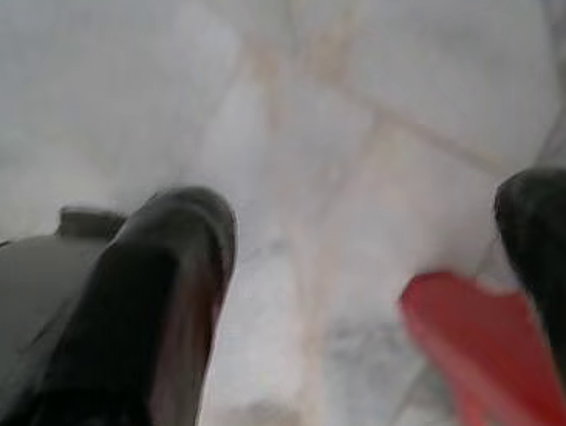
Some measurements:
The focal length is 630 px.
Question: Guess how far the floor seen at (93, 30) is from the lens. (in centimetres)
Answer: 61.0 cm

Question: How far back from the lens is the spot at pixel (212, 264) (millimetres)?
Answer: 89 mm

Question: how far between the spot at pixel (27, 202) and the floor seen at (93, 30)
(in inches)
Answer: 7.3 in

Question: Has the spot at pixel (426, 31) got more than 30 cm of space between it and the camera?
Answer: yep

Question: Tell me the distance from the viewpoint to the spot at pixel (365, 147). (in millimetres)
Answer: 640 mm

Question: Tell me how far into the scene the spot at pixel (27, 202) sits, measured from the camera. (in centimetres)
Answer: 63.0 cm

